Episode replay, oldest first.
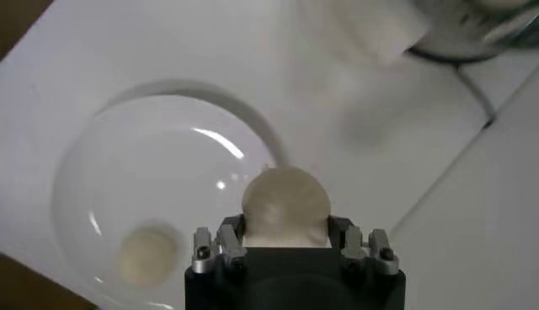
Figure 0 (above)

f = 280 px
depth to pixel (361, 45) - 0.37 metres
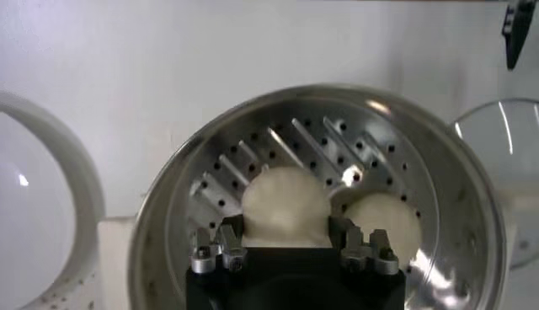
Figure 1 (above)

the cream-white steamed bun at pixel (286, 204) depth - 0.23 metres
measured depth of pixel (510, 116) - 0.44 metres
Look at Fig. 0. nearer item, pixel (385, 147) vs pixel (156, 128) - pixel (156, 128)
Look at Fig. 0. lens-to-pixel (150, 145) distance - 0.38 metres
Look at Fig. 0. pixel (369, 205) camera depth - 0.49 metres
